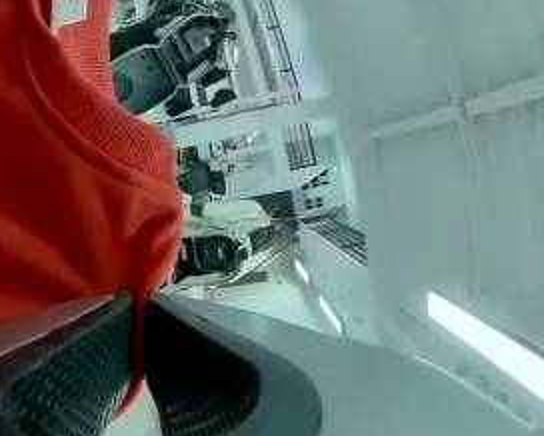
1. How far does the camera sit from point <183, 145>?
approx. 10.6 feet
2. How far is point <183, 145> from point <379, 123>?
approx. 7.0 feet
3. Depth of point <357, 91> from the viewer?
approx. 11.1 feet
4. How far is point <349, 79> from where the picture was taken?
approx. 11.0 feet
5. How far away does point <399, 213> sit from the point where this was shot?
approx. 11.0 feet
6. From the viewpoint of this shot, is point <379, 123> under 8.3 feet away? Reply YES or NO.
NO
